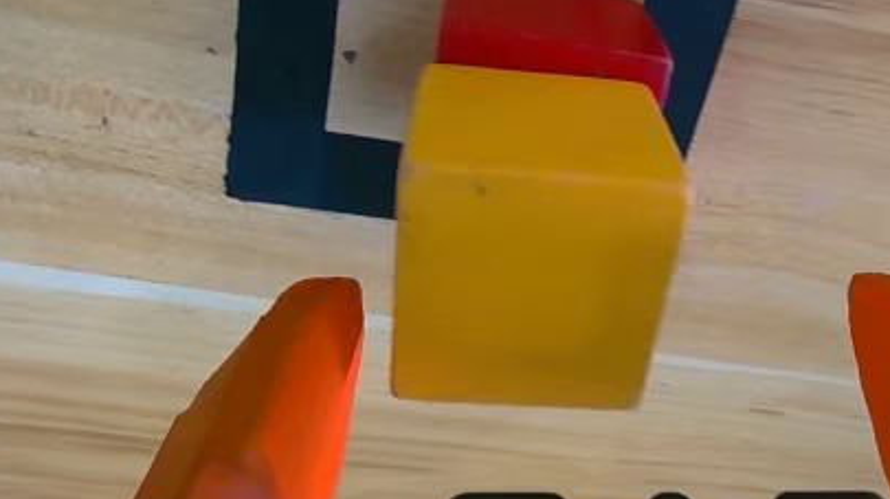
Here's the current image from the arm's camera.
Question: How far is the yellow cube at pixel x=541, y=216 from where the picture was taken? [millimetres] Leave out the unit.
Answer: 113

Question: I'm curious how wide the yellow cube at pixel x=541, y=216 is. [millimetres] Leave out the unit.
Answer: 38

